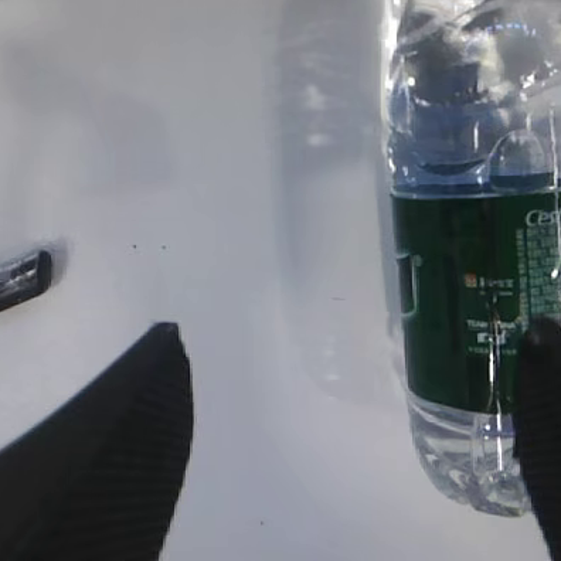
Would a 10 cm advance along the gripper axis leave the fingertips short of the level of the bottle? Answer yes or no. No.
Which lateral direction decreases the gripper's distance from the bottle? Right.
